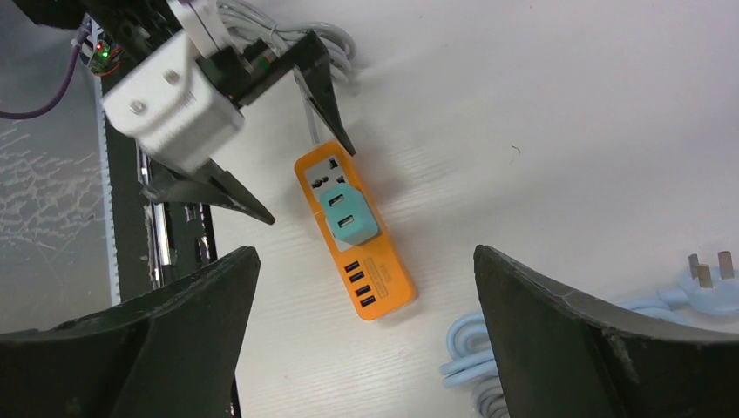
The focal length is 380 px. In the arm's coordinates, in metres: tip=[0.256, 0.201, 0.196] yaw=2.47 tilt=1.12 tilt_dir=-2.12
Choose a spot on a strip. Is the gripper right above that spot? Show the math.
Strip: at (388, 283)
Where the gripper would land: (417, 275)
Error right in the image ~ -0.021 m
Error up in the image ~ -0.008 m
Image right, in the arm's axes = (cos(yaw), sin(yaw)) = (cos(2.47), sin(2.47)) = (-0.783, 0.622)
Image up, in the arm's axes = (-sin(yaw), cos(yaw)) = (-0.622, -0.783)
Move = error right * image right + error up * image up = -0.021 * (-0.783, 0.622) + (-0.008) * (-0.622, -0.783) = (0.021, -0.007) m
Target = tip + move = (0.256, 0.201) + (0.021, -0.007) = (0.277, 0.194) m
Distance to move = sqrt(0.021**2 + (-0.007)**2) = 0.022 m
Lined up (within 0.02 m)? 0.022 >= 0.02, so no
